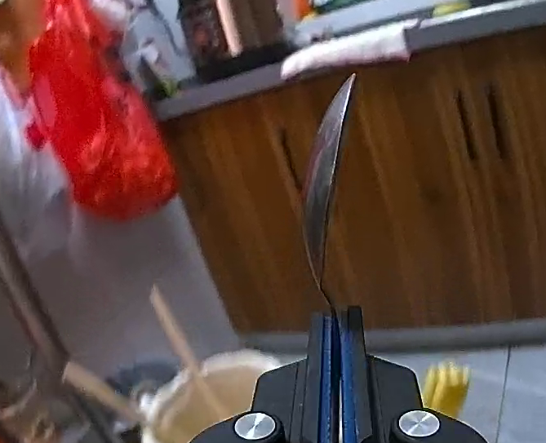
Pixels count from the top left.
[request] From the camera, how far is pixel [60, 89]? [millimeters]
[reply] approximately 879 millimeters
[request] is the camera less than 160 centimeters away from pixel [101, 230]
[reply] yes
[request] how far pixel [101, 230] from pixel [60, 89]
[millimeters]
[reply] approximately 345 millimeters
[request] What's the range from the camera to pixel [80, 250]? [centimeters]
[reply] approximately 103.3 centimeters
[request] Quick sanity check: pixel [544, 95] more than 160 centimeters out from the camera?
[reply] no
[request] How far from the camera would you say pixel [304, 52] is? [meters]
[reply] approximately 0.998 meters
